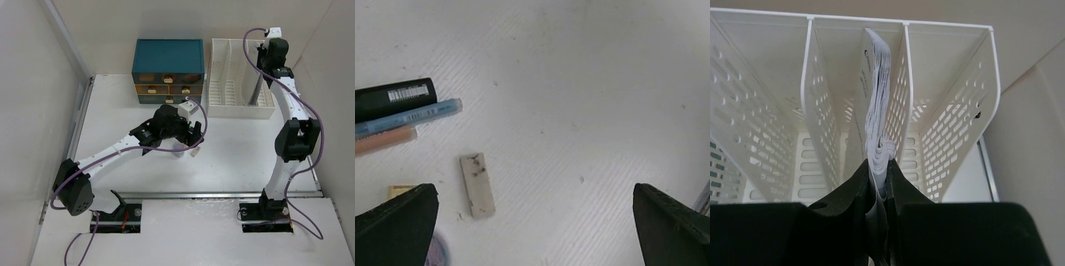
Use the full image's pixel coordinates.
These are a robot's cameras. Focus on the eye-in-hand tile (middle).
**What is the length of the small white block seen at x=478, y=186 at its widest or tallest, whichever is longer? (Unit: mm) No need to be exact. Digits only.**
56

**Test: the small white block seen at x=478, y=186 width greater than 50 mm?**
no

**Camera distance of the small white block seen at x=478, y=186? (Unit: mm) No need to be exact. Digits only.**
316

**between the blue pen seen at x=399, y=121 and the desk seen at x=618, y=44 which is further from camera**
desk

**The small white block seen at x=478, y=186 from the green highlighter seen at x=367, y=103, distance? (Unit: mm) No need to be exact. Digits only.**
113

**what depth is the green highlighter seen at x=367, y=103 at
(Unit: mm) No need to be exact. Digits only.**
296

